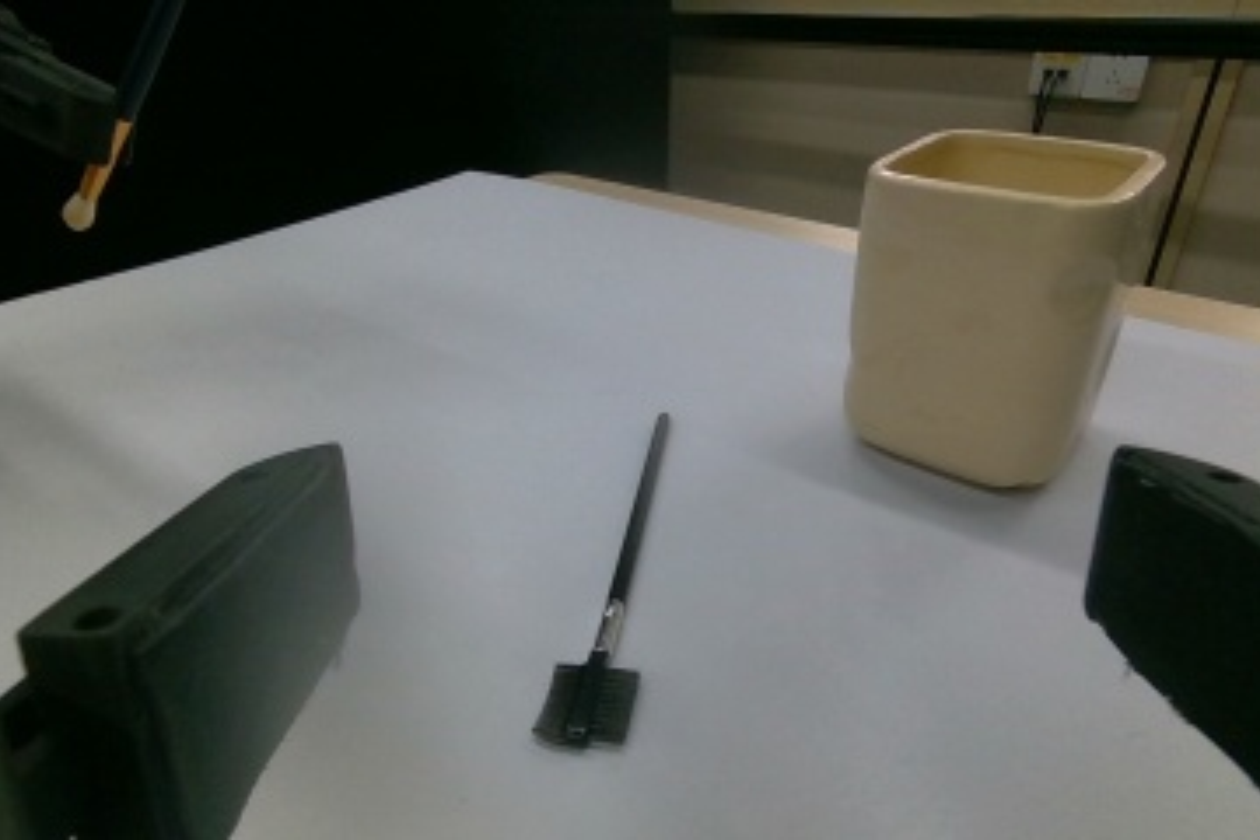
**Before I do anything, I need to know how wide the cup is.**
0.086 meters

